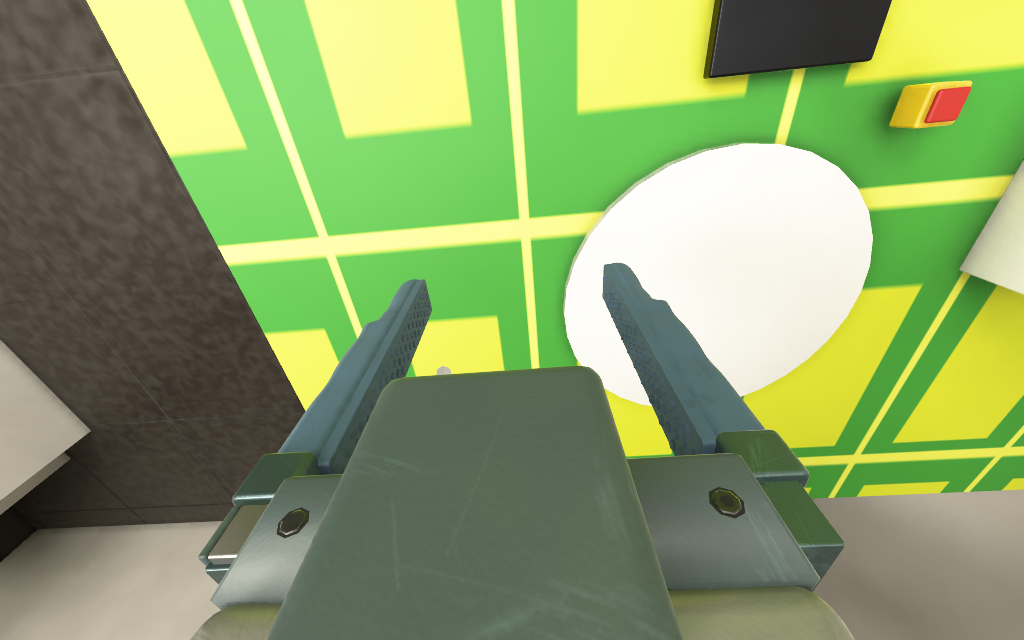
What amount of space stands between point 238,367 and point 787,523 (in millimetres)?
1743

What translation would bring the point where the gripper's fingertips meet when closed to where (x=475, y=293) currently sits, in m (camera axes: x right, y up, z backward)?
(-0.038, 0.011, -0.189)

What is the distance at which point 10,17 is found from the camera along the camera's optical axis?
0.854m

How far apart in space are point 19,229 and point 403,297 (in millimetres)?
1801

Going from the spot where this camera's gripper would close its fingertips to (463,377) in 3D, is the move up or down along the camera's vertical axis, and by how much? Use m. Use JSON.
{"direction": "down", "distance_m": 0.023}

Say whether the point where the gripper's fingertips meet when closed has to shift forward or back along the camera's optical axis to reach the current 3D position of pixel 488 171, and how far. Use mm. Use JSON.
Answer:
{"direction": "forward", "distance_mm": 131}

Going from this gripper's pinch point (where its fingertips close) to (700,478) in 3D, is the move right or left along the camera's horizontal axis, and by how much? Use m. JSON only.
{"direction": "right", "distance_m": 0.029}

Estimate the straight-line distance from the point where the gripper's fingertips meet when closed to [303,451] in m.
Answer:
0.108

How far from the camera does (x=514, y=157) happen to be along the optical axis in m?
0.293

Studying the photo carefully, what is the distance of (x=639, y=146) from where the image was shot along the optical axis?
0.288m

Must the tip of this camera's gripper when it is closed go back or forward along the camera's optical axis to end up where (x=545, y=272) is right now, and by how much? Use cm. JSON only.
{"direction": "forward", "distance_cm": 17.7}

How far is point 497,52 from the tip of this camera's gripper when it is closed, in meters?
0.198

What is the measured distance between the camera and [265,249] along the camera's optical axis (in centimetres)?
33.6

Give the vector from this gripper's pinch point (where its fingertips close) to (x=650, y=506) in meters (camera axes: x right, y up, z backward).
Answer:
(0.020, -0.043, 0.114)

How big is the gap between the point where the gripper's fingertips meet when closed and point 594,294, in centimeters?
18.8

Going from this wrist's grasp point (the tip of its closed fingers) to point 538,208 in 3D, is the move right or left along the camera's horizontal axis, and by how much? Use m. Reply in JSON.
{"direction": "right", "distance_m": 0.022}

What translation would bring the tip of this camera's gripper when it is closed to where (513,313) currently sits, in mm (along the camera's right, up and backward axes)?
(0, -8, -201)

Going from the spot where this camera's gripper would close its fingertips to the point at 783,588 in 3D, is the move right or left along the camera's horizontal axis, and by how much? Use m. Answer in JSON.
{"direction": "right", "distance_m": 0.032}

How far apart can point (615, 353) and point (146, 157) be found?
139.1cm

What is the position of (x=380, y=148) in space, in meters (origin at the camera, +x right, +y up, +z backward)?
(-0.106, 0.139, -0.291)
